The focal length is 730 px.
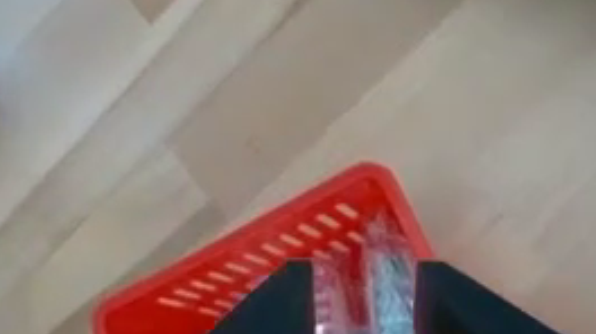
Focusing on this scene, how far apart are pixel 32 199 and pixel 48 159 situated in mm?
20

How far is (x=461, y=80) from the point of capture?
0.267 metres

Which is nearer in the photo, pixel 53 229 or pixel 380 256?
pixel 380 256

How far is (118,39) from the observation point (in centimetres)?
32.8

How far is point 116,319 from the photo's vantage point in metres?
0.241

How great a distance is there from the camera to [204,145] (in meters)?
0.303

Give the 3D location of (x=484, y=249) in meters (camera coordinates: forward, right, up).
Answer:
(0.255, 0.065, -0.029)

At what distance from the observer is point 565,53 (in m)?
0.255

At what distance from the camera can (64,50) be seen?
1.113ft

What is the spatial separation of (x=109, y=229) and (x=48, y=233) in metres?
0.033

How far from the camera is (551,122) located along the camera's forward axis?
0.830 ft

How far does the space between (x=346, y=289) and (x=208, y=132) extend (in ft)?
0.332

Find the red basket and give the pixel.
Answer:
(222, 294)

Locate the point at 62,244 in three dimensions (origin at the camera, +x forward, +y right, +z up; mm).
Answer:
(324, -105, -35)

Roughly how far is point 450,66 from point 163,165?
125 millimetres

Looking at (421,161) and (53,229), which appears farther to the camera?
(53,229)

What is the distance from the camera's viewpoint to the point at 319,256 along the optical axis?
242mm

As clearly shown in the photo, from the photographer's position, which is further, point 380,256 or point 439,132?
point 439,132
